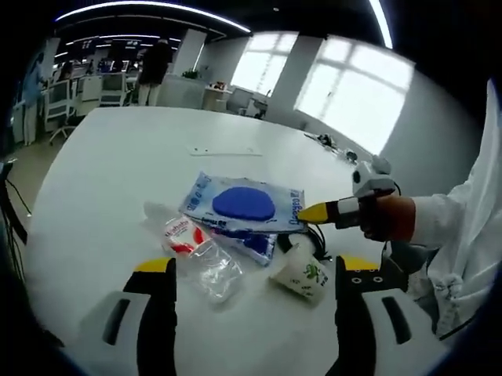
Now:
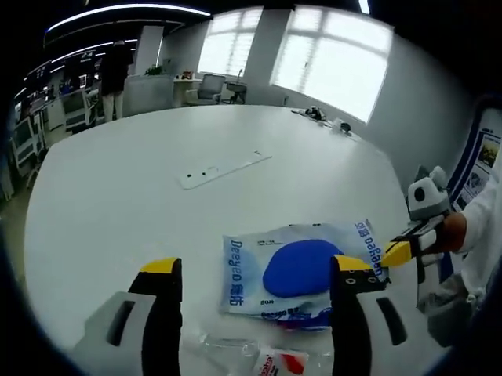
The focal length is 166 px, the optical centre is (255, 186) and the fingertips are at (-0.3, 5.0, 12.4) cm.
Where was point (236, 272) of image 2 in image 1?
[199, 191]
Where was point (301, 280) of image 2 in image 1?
[235, 207]
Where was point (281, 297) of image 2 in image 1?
[219, 214]
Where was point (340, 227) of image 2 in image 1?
[278, 188]
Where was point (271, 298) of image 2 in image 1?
[213, 212]
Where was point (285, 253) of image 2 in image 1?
[234, 191]
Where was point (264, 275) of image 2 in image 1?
[214, 198]
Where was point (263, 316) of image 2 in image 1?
[202, 220]
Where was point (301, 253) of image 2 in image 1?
[244, 193]
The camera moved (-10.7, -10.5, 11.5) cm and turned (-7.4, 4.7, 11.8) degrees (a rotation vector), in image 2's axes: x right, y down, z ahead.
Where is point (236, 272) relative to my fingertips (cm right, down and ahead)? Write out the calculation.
Match in image 1: (199, 191)
Lens distortion: too large to triangulate
Depth by eye ≈ 17.7 cm
Right of the camera ≈ -2.3 cm
Down from the camera ≈ 10.2 cm
From the fingertips = (right, down, depth) - fingertips = (-2.3, 10.2, 17.7) - (-0.3, 5.0, 12.4) = (-2.0, 5.2, 5.3) cm
Between the fingers? no
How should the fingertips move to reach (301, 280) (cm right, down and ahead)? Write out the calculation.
Match in image 1: (235, 207)
Lens distortion: too large to triangulate
Depth by eye ≈ 16.9 cm
Right of the camera ≈ 5.5 cm
Down from the camera ≈ 11.3 cm
From the fingertips = (right, down, depth) - fingertips = (5.5, 11.3, 16.9) - (-0.3, 5.0, 12.4) = (5.8, 6.3, 4.5) cm
Between the fingers? no
